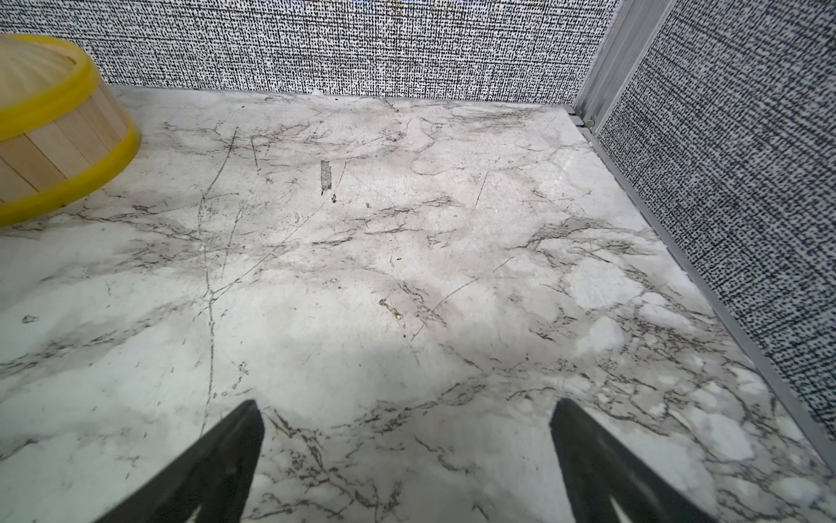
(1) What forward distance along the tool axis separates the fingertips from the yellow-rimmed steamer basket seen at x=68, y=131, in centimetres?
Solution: 16.8
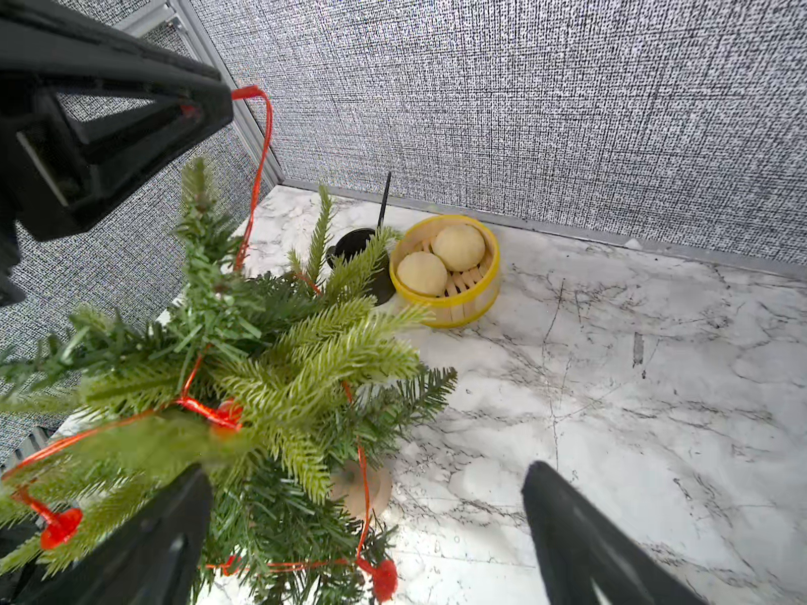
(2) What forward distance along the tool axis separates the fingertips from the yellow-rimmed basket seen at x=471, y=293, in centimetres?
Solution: 35.2
